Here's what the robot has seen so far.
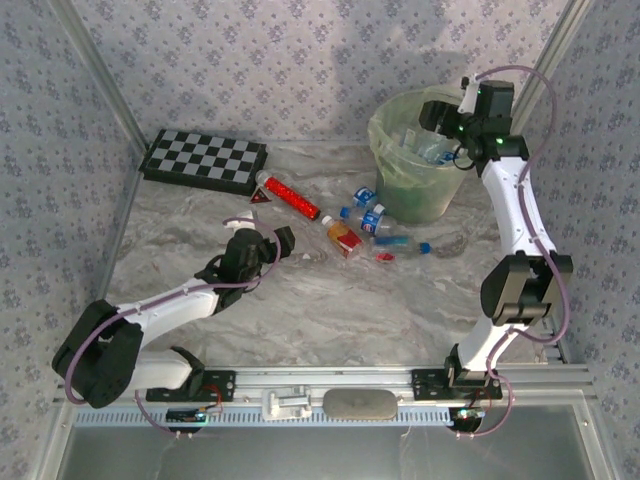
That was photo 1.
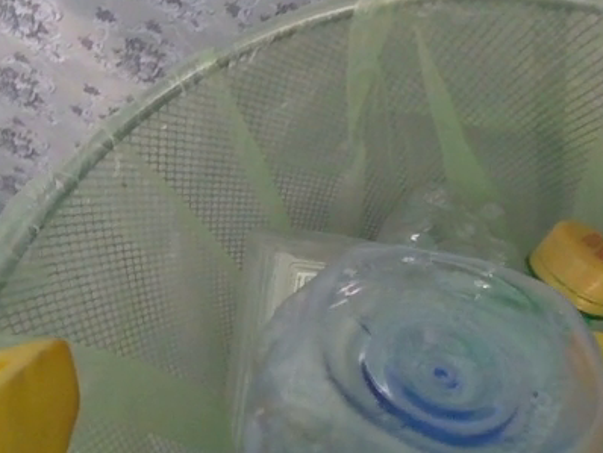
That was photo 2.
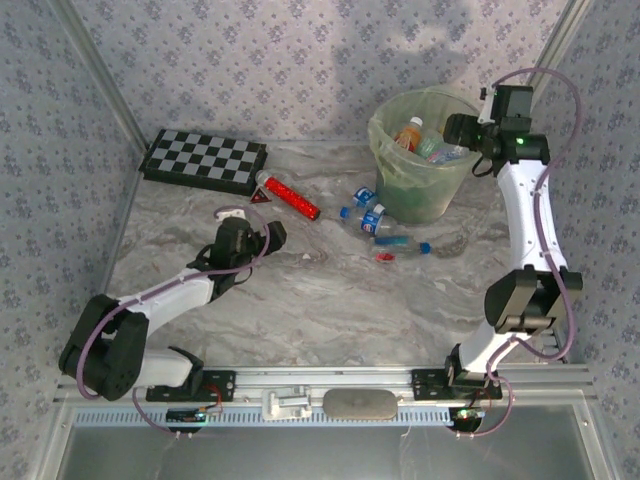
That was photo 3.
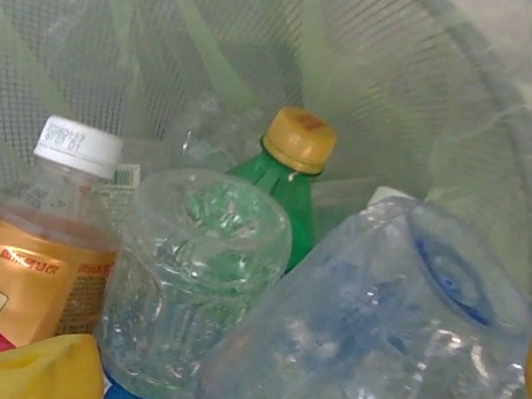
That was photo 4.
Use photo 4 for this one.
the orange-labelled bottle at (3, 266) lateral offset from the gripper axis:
Left 10.4 centimeters.
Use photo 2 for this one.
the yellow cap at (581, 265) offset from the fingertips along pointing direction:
8.6 centimeters.
